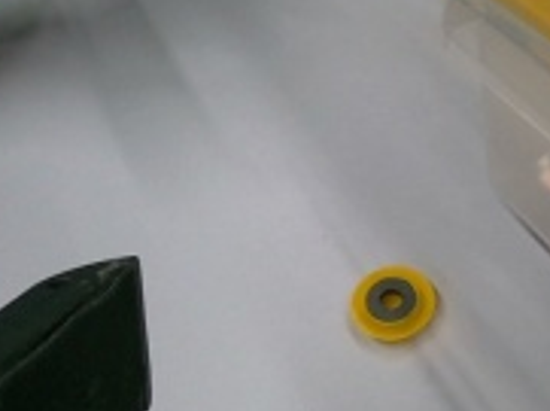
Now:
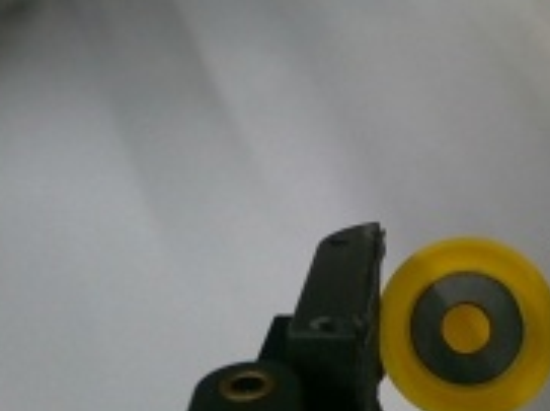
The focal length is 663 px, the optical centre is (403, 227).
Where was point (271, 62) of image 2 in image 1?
[230, 58]
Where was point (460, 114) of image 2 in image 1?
[382, 83]
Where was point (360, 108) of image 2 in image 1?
[301, 84]
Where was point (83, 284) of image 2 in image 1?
[69, 221]
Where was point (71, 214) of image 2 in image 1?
[61, 173]
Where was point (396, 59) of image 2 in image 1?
[331, 50]
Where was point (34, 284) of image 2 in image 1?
[28, 224]
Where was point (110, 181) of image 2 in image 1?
[95, 148]
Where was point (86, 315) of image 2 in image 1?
[71, 242]
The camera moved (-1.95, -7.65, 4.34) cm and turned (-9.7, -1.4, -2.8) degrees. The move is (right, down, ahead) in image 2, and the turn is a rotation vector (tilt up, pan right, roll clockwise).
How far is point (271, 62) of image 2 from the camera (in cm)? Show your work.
In image 1: (230, 58)
Lens distortion: small
Corrected for the turn = (230, 58) rotated by (9.7, 1.4, 2.8) degrees = (249, -75)
Parallax in y = -75 - 62 = -137 px
Pixels from centre = -75 - 227 = -302 px
Depth = (focal length * move down - pixels from centre * move ahead) / parallax = (663 * (-7.65) - (-302) * 4.34) / (-137) = (-5071.95 - (-1310.68)) / (-137) = -3761.27 / (-137) = 27.5 cm
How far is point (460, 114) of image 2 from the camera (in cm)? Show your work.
In image 1: (382, 83)
Lens distortion: small
Corrected for the turn = (382, 83) rotated by (9.7, 1.4, 2.8) degrees = (408, -41)
Parallax in y = -41 - 114 = -155 px
Pixels from centre = -41 - 227 = -268 px
Depth = (focal length * move down - pixels from centre * move ahead) / parallax = (663 * (-7.65) - (-268) * 4.34) / (-155) = (-5071.95 - (-1163.12)) / (-155) = -3908.83 / (-155) = 25.2 cm
